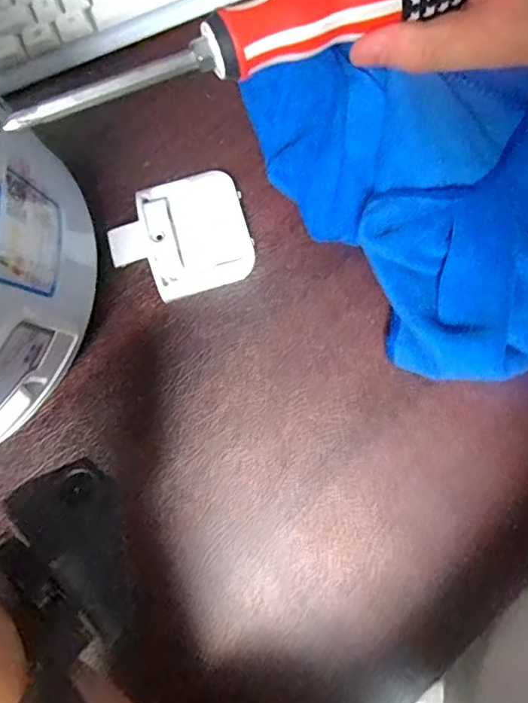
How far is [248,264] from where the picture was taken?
33.1cm

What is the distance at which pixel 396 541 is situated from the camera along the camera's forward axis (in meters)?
0.326

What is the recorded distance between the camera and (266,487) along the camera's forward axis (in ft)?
1.083

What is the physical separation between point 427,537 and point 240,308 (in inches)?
6.31

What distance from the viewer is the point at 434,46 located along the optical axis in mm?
178

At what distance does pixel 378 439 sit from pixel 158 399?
0.127 meters

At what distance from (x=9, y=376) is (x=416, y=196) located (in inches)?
8.47

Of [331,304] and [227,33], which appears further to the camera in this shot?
[331,304]

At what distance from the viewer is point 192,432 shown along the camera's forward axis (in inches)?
13.16

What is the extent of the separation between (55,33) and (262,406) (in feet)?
0.890

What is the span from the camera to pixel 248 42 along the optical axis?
170 millimetres

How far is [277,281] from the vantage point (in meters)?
0.334

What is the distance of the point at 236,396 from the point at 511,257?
175 millimetres

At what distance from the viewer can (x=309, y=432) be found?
1.081ft

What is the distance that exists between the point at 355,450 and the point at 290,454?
1.43 inches

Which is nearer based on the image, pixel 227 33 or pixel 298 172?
pixel 227 33

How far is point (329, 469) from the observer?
329 millimetres

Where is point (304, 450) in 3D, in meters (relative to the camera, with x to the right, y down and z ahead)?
(0.024, 0.052, 0.330)

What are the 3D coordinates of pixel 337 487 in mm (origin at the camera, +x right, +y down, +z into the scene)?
(42, 71, 329)

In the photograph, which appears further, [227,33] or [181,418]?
[181,418]

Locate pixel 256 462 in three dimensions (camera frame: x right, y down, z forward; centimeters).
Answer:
(-0.3, 5.8, 33.1)
